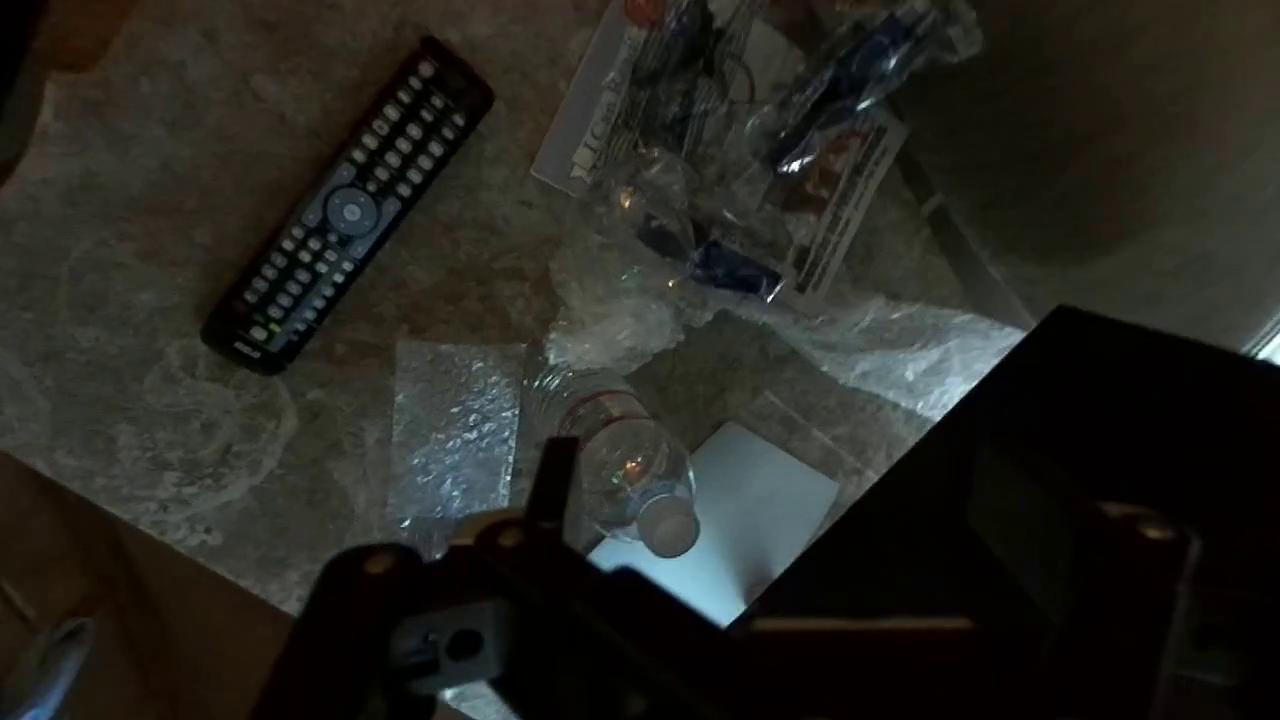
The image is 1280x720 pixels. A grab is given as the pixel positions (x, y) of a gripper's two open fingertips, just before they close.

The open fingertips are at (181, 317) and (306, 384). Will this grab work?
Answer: No

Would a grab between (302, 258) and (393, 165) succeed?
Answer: No

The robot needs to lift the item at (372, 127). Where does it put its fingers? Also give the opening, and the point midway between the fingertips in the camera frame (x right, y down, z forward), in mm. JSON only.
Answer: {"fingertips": [[291, 172], [398, 248]], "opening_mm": 69, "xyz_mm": [-171, -88, 421]}

